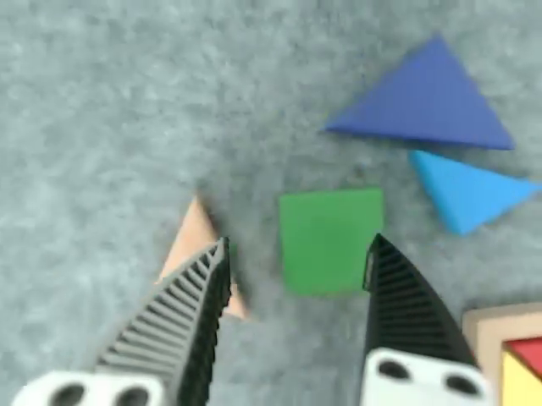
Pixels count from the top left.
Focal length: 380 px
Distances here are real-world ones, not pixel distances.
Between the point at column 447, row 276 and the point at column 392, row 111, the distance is 68mm.
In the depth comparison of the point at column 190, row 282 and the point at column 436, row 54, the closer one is the point at column 190, row 282.
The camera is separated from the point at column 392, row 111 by 127mm.
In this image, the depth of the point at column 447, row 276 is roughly 147mm.
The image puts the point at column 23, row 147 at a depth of 128mm.
